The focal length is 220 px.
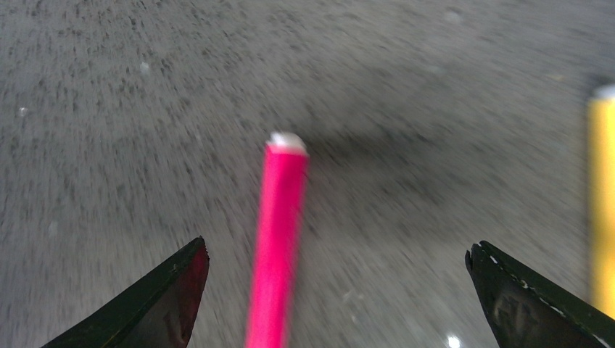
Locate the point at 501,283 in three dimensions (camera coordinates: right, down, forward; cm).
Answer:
(6.7, 3.7, 6.9)

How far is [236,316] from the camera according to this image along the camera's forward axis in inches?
4.60

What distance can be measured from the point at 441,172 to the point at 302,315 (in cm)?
10.9

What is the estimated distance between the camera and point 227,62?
10.9 centimetres

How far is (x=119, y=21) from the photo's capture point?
109 millimetres

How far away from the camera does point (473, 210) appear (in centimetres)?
11.0

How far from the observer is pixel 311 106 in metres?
0.110

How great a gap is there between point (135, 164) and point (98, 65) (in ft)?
0.195

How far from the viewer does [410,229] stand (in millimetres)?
113

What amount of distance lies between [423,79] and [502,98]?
0.139ft

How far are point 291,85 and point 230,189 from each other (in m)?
0.063

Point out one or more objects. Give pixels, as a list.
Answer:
- slim magenta-pink marker pen (279, 232)

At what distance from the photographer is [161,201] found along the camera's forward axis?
0.115 metres

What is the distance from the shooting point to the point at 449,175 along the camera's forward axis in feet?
0.361

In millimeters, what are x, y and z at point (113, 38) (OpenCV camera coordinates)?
(-108, -76, 109)
